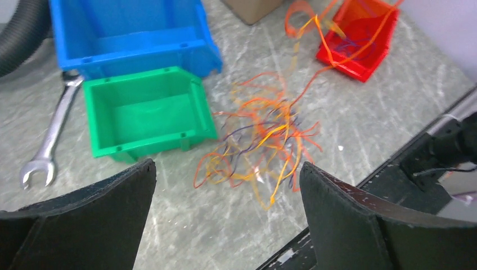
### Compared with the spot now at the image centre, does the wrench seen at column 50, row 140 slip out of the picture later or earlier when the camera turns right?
earlier

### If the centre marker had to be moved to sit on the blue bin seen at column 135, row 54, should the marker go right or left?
left

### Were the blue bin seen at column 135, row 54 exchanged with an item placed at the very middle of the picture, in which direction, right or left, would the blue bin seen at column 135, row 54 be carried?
right

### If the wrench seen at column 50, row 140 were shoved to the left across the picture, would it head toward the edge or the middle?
the edge

